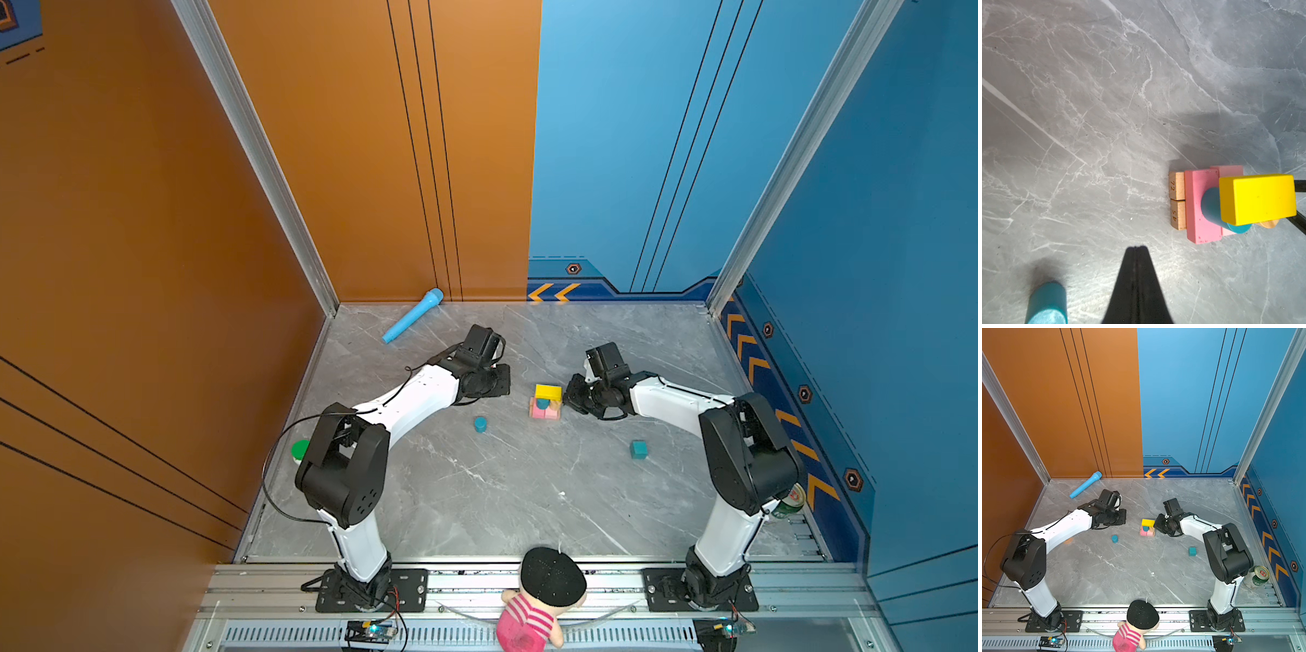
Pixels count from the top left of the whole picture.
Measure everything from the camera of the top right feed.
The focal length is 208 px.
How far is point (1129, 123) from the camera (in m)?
0.203
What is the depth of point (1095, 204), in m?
0.187
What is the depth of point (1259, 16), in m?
0.271
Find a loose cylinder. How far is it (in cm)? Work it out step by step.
Pixel: (1047, 304)
Endpoints: (1028, 304), (1066, 304)
Span in the image = 1066 - 1028 = 38 px
Physical span ≈ 2.7 cm
Depth = focal length * physical span / span in the image = 208 * 2.7 / 38 = 14.8 cm
